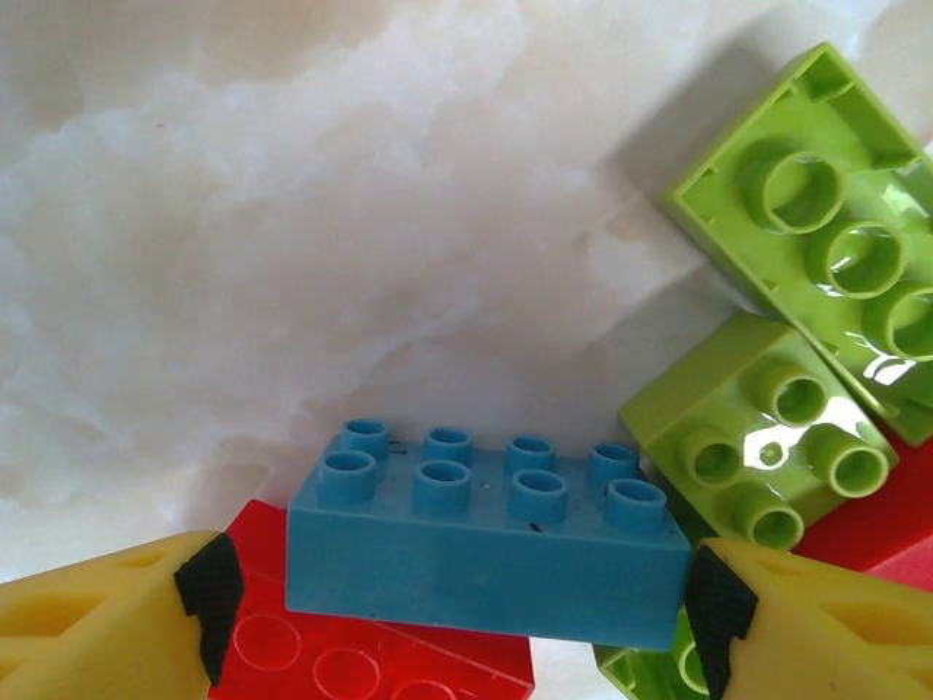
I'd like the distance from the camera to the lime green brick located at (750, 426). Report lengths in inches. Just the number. 3.7
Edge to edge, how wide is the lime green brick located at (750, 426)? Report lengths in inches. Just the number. 1.2
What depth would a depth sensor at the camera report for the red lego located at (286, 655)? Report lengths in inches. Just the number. 4.2
